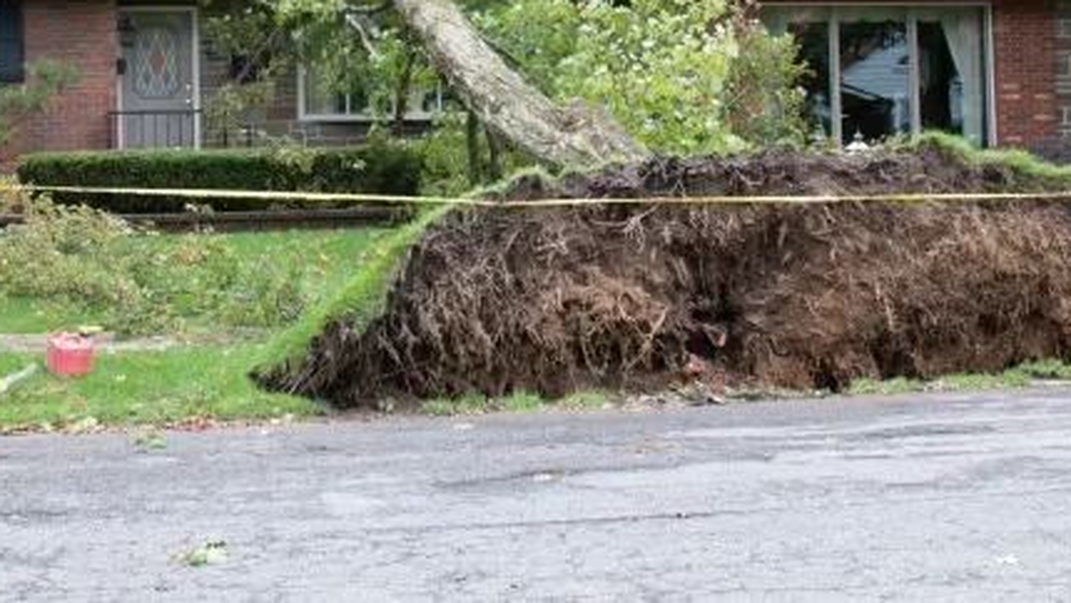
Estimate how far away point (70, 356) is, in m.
9.750
